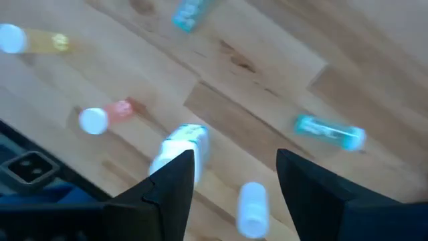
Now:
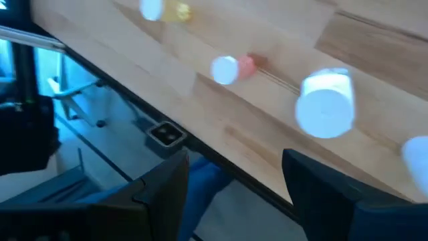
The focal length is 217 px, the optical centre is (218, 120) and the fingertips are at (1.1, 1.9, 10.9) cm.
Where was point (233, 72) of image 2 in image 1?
[102, 123]
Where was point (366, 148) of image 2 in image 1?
[218, 189]
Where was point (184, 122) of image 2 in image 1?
[57, 153]
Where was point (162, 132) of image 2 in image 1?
[25, 166]
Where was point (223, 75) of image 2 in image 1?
[91, 126]
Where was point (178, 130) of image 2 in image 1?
[47, 162]
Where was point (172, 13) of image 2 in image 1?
[46, 43]
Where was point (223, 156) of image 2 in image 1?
[102, 189]
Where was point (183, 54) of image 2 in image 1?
[59, 85]
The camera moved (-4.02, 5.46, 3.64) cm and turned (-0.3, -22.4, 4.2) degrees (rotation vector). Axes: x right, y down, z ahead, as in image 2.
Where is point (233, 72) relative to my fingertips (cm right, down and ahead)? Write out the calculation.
In image 1: (102, 123)
Lens distortion: small
With the camera's turn undone = (102, 123) rotated by (0.3, 22.4, -4.2) degrees = (197, 126)
Disparity in y = 126 - 72 = 54 px
Pixels from centre = 126 - 120 = 6 px
Depth = (focal length * move down - pixels from centre * move ahead) / disparity = (217 * 5.46 - 6 * 3.64) / 54 = (1184.82 - 21.84) / 54 = 1162.98 / 54 = 21.5 cm
Right of the camera = (x - centre x) * depth / focal length = (233 - 218) * 21.5 / 217 = 1.5 cm
Down from the camera = (y - centre y) * depth / focal length = (72 - 120) * 21.5 / 217 = -4.8 cm
From the fingertips = (right, down, depth) - fingertips = (1.5, -4.8, 21.5) - (1.1, 1.9, 10.9) = (0.4, -6.7, 10.6) cm
If I closed now, would that point be between the fingertips? no
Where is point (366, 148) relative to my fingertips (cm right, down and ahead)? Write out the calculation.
In image 1: (218, 189)
Lens distortion: small
With the camera's turn undone = (218, 189) rotated by (0.3, 22.4, -4.2) degrees = (313, 190)
Disparity in x = 313 - 366 = -53 px
Pixels from centre = 313 - 218 = 95 px
Depth = (focal length * move right - pixels from centre * move ahead) / disparity = (217 * (-4.02) - 95 * 3.64) / (-53) = (-872.34 - 345.8) / (-53) = -1218.14 / (-53) = 23.0 cm
Right of the camera ~ 15.9 cm
Down from the camera ~ 3.0 cm
From the fingertips = (right, down, depth) - fingertips = (15.9, 3.0, 23.0) - (1.1, 1.9, 10.9) = (14.8, 1.1, 12.1) cm
If I closed now, would that point be between the fingertips? no
